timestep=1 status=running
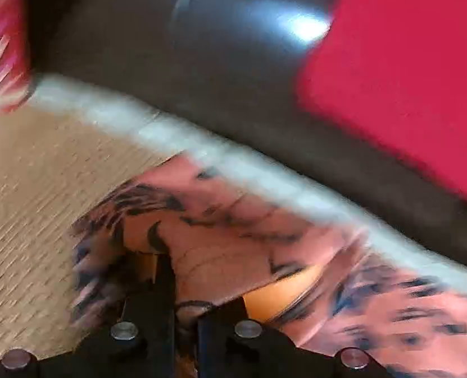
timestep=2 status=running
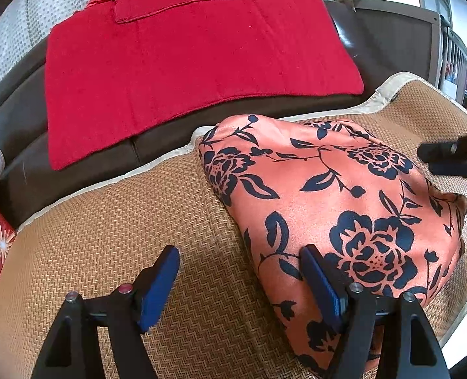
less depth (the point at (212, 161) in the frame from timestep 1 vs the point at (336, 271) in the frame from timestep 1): The point at (336, 271) in the frame from timestep 1
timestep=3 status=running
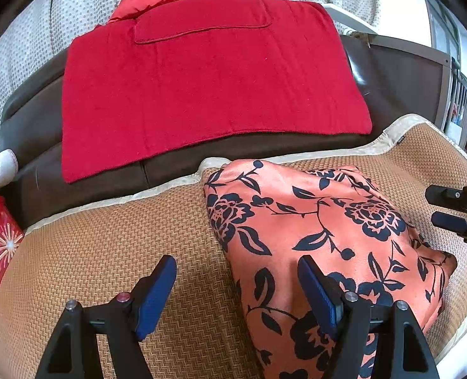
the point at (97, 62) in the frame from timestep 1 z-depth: 0.299 metres
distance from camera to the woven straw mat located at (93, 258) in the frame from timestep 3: 0.225 metres
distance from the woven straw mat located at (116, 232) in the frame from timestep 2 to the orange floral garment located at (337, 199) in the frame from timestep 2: 0.255 metres
